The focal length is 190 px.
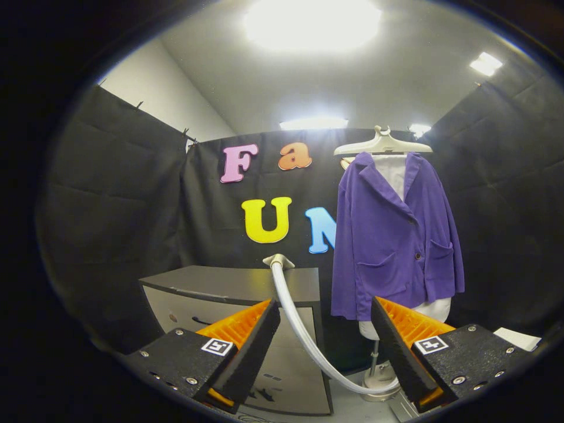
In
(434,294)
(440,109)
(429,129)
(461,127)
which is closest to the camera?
(434,294)

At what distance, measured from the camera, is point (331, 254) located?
107.0 centimetres

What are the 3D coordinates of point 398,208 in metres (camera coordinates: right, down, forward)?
(0.337, -0.012, 0.488)

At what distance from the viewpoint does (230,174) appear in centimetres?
129.3

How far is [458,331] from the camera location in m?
0.043

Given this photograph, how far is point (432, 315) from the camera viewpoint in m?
0.364

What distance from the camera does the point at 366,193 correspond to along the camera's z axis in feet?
1.783

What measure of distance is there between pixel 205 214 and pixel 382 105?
304.3 cm

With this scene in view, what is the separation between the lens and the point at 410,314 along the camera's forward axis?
0.085 metres

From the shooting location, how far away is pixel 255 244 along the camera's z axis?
114.9cm

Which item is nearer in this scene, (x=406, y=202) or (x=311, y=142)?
(x=406, y=202)

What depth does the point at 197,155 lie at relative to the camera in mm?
1359

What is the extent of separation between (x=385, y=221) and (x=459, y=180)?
0.800 metres

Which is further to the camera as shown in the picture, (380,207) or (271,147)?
(271,147)

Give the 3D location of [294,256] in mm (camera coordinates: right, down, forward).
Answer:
(68, 302, 1103)

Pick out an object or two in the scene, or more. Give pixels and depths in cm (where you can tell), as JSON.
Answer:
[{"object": "purple jacket", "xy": [395, 235], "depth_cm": 48.8}, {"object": "grey cabinet", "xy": [236, 288], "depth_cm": 45.0}, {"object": "hanger", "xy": [383, 144]}]

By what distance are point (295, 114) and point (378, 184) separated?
2.936 meters

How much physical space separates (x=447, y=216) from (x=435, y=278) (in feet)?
0.768
